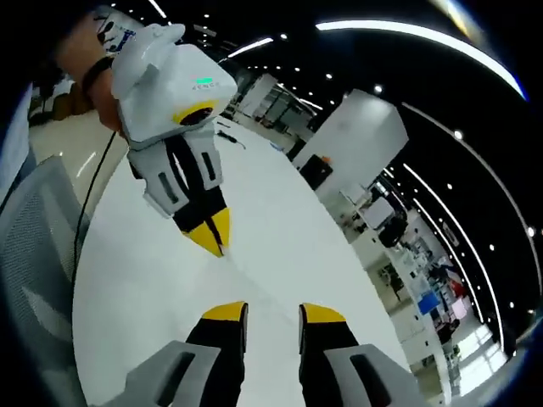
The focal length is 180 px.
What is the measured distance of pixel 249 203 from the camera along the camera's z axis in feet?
2.168

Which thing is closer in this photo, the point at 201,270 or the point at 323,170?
the point at 201,270

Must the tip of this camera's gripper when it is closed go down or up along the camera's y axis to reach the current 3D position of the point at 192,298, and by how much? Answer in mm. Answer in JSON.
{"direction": "down", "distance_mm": 98}

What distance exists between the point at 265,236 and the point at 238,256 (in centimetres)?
15.2

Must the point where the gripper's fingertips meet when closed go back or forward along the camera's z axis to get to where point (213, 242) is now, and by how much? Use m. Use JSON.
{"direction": "forward", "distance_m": 0.042}

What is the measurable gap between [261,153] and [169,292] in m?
1.179

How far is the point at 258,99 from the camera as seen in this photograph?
466.1 centimetres

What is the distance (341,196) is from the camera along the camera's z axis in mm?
2600

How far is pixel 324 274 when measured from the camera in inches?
25.45

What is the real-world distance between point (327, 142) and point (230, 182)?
2355mm

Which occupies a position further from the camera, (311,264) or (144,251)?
(311,264)

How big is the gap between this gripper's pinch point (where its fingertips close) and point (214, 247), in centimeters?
8.5

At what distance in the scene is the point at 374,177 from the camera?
2.588 metres

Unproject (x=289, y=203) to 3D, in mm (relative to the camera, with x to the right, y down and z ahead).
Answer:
(90, -72, 906)

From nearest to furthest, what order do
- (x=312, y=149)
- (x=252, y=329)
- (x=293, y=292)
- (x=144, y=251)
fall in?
(x=144, y=251)
(x=252, y=329)
(x=293, y=292)
(x=312, y=149)

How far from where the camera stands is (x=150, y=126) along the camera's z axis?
0.082 m

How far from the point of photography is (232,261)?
1.380 ft

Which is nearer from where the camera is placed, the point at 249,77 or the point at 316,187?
the point at 316,187

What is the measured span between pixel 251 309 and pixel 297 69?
5.125 meters

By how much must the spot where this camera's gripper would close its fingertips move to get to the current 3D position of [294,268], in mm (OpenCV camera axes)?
(62, 109, 429)

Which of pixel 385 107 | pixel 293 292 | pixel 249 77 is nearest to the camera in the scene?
pixel 293 292

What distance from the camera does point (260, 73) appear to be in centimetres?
422.5

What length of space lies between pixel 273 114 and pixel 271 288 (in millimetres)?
5647

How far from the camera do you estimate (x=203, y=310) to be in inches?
11.30

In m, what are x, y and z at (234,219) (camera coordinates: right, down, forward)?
(-0.115, 0.006, 0.543)

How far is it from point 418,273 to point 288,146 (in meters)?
4.235

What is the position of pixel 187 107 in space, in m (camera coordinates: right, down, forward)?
(-0.050, -0.066, 0.084)
